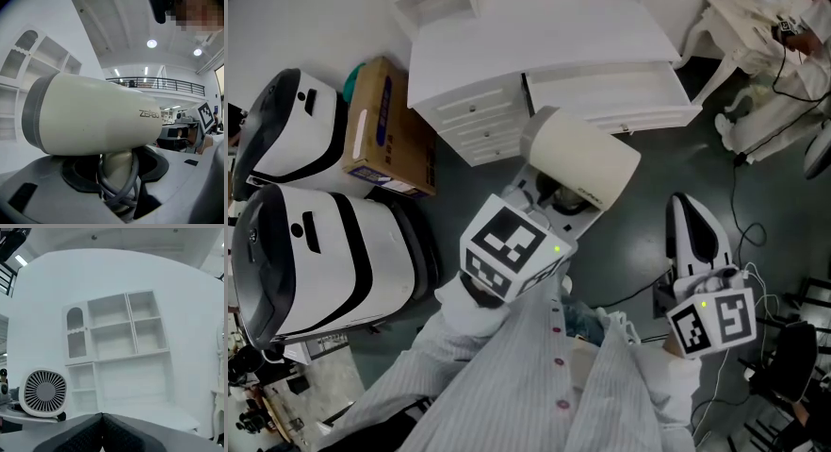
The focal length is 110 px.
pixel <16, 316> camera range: 1.64 meters.
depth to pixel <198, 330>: 1.19 meters.
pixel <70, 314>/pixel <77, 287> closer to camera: Pixel <70, 314>.
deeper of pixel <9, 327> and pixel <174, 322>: Pixel <9, 327>.
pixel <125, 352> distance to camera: 1.23 meters.
